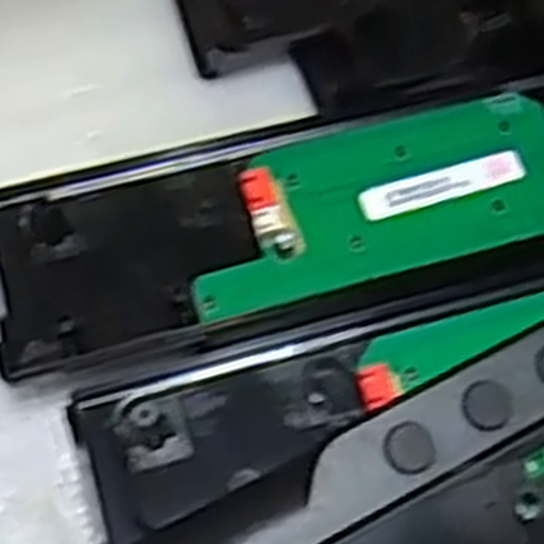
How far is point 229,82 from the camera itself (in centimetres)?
39.0

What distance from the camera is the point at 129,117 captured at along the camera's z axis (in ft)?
1.27

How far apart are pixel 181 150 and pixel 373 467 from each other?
0.13 meters

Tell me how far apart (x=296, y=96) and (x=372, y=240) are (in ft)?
0.20

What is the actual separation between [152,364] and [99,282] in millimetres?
32

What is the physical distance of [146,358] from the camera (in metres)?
0.34

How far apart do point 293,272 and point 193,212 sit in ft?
0.13

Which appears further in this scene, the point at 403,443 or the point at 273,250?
the point at 273,250

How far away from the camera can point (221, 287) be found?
0.34 metres

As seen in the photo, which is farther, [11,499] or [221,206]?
[221,206]

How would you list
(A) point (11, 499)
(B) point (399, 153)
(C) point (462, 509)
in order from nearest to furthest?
(C) point (462, 509)
(A) point (11, 499)
(B) point (399, 153)

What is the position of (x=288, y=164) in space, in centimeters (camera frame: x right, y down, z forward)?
(0.5, -3.2, 36.1)

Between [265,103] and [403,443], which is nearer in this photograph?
[403,443]

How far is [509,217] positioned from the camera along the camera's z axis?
13.88 inches

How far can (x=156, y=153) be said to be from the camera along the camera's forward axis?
0.38m

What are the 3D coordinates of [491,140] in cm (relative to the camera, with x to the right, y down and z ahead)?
(6.7, -4.0, 36.6)

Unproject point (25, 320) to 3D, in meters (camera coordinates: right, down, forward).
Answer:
(-0.068, 0.013, 0.348)

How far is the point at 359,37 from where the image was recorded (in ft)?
1.27

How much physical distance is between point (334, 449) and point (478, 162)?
112mm

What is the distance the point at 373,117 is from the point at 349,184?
0.03 meters

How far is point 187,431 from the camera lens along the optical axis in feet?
1.09

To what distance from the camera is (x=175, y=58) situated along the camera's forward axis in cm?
39.4

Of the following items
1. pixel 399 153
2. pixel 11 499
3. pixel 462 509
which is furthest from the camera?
pixel 399 153
